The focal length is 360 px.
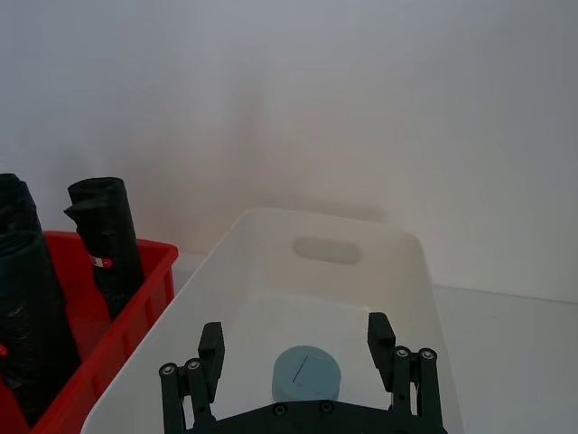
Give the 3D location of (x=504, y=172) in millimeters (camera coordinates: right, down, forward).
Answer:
(250, -52, 406)

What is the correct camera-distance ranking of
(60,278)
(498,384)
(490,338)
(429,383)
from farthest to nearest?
(60,278) > (490,338) > (498,384) > (429,383)

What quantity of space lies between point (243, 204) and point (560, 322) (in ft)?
1.394

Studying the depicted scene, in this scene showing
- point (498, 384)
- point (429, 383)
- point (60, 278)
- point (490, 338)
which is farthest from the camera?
point (60, 278)

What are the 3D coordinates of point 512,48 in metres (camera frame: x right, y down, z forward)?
(0.223, -0.168, 0.350)

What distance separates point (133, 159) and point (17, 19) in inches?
7.87

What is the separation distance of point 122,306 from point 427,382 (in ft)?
1.070

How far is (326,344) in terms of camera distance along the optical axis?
382mm

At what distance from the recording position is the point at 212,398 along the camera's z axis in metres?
0.137

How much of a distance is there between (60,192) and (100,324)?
239mm

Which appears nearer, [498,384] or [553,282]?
[498,384]

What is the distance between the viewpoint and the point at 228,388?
32.9cm

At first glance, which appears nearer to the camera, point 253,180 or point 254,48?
point 254,48

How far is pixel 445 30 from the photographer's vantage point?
352 millimetres

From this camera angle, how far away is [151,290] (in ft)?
1.148

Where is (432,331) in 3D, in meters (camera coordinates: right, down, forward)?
(0.110, 0.087, 0.270)

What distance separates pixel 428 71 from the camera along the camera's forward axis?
0.372m

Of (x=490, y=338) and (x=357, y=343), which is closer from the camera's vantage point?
(x=357, y=343)

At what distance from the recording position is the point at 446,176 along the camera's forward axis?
0.419 m

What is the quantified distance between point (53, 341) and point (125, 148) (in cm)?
28.3

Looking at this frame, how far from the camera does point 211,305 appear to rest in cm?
32.8

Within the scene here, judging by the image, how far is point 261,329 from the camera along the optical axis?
1.289 ft

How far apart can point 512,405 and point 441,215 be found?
0.212 metres
